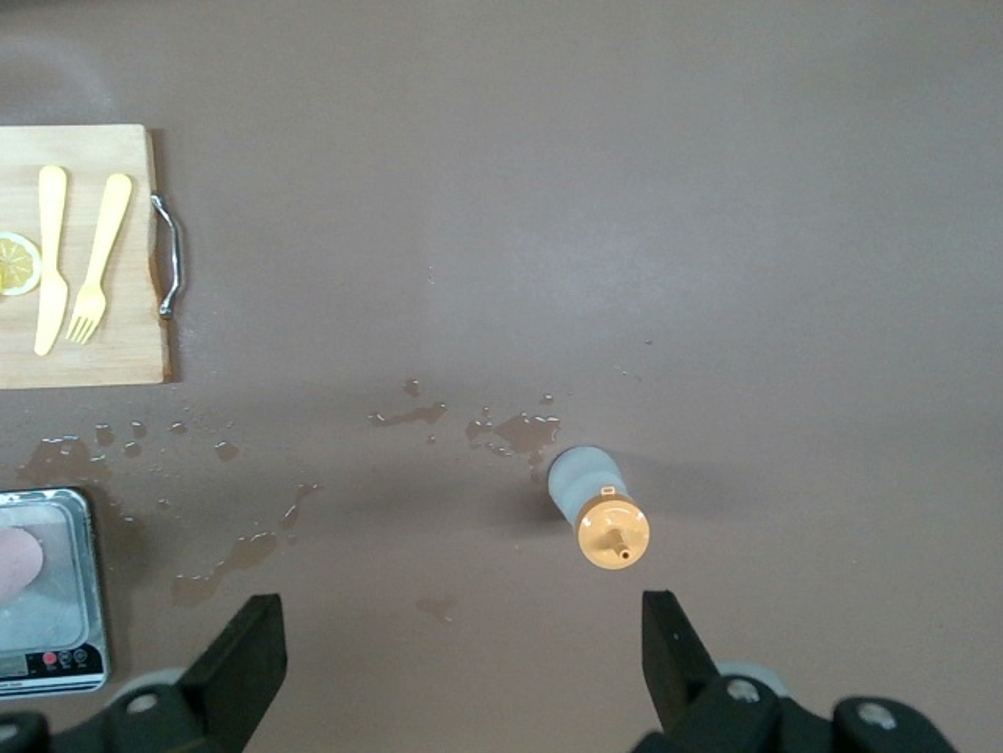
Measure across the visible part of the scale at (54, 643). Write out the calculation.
Actual span ~ 20.6 cm
Edges: (54, 490), (54, 694)
Span in pixels = 694 - 490 = 204 px
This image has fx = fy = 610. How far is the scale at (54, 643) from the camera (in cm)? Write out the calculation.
Distance = focal length * actual span / span in pixels = 610 * 20.6 / 204 = 61.6 cm
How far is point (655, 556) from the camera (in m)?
0.61
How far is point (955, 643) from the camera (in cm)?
62.8
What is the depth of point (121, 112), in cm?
56.6
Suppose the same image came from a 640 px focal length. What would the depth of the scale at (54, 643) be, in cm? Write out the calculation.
Distance = focal length * actual span / span in pixels = 640 * 20.6 / 204 = 64.6 cm
